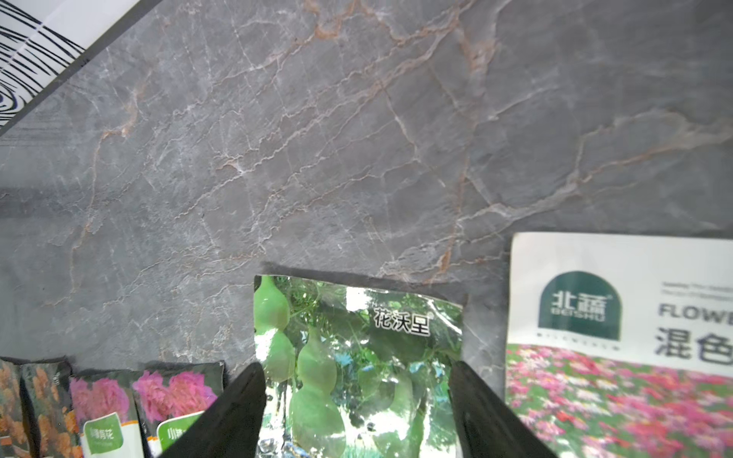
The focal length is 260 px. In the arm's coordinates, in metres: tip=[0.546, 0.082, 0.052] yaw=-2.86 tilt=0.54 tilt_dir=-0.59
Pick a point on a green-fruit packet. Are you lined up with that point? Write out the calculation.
Green-fruit packet: at (357, 356)
Where the gripper would land: (386, 332)
Error right in the image: about -0.016 m
Error up in the image: about -0.016 m
Image right, in the arm's axes = (cos(yaw), sin(yaw)) = (cos(-2.86), sin(-2.86)) = (-0.961, -0.278)
Image up, in the arm's axes = (-sin(yaw), cos(yaw)) = (0.278, -0.961)
Move = error right * image right + error up * image up = -0.016 * (-0.961, -0.278) + (-0.016) * (0.278, -0.961) = (0.011, 0.020) m
Goal = tip + move = (0.546, 0.082) + (0.011, 0.020) = (0.557, 0.102) m
Distance to move = sqrt(0.011^2 + 0.020^2) = 0.023 m
Lined up (within 0.02 m)? 0.023 >= 0.02, so no
